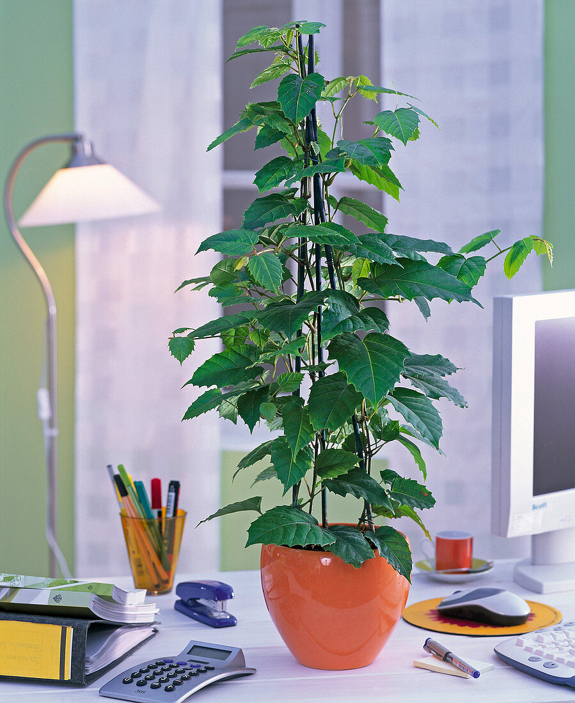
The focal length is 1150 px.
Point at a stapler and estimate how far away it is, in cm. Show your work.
Location: (205, 602)
Endpoints: (176, 588), (237, 620)
Size in the image = sqrt((237 - 176)^2 + (620 - 588)^2) = 69 px
Physical size: about 9.2 cm
Distance = focal length * physical size / size in the image = 1150 * 9.2 / 69 = 153.3 cm
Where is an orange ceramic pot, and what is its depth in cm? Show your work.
Location: (331, 605)
Endpoints: (261, 576), (393, 627)
Size in the image = sqrt((393 - 261)^2 + (627 - 576)^2) = 142 px
Physical size: about 16.5 cm
Distance = focal length * physical size / size in the image = 1150 * 16.5 / 142 = 133.6 cm
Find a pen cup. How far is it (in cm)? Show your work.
Location: (153, 549)
Endpoints: (153, 519), (154, 595)
Size in the image = sqrt((154 - 153)^2 + (595 - 519)^2) = 76 px
Physical size: about 10.7 cm
Distance = focal length * physical size / size in the image = 1150 * 10.7 / 76 = 161.9 cm
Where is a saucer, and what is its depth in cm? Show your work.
Location: (453, 576)
Endpoints: (421, 572), (492, 567)
Size in the image = sqrt((492 - 421)^2 + (572 - 567)^2) = 71 px
Physical size: about 10.5 cm
Distance = focal length * physical size / size in the image = 1150 * 10.5 / 71 = 170.1 cm
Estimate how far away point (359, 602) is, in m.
1.323
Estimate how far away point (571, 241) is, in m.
2.412
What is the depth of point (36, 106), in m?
2.422
